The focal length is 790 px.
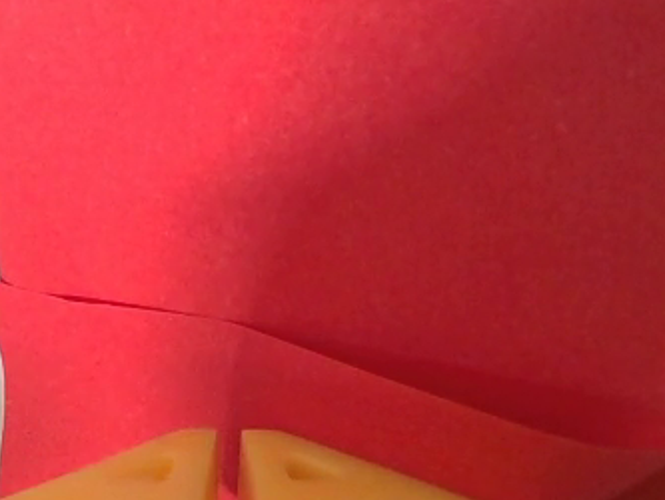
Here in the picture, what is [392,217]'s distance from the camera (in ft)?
0.255

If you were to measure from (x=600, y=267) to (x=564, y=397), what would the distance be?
0.013 meters

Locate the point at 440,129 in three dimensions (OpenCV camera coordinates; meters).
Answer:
(0.010, -0.011, 0.073)

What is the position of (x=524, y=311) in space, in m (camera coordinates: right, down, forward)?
(0.017, 0.005, 0.074)

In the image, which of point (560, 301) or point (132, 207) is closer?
point (560, 301)

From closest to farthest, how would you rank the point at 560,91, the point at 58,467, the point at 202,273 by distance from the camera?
the point at 560,91
the point at 202,273
the point at 58,467

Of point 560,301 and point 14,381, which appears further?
point 14,381

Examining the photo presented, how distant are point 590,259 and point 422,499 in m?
0.027

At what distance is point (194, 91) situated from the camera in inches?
3.38

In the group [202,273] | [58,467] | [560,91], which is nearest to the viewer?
[560,91]

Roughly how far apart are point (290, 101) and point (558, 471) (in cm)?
4.3

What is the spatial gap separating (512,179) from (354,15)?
0.021 meters

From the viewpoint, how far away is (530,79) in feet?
0.222

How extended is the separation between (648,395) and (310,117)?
0.039 m

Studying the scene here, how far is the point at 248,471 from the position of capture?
0.272 ft

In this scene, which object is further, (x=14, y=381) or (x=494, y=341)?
(x=14, y=381)

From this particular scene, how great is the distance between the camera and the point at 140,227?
95 millimetres

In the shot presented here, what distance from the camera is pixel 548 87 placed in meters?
0.067

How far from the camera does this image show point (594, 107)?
6.6 centimetres

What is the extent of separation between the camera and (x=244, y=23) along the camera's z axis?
0.263ft

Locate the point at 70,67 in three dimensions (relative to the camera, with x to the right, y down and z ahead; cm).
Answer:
(-3.3, -2.3, 9.5)

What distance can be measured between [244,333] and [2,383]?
5.3cm

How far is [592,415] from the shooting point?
0.073 meters
